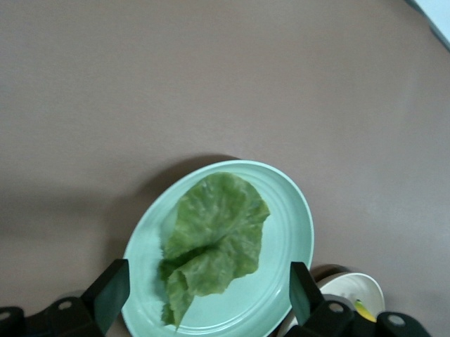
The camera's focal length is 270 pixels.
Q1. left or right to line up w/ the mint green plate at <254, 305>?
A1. right

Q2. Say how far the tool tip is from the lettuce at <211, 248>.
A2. 0.086 m

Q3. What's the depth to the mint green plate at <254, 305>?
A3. 0.305 m

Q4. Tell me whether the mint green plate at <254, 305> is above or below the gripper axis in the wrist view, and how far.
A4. 0.100 m down

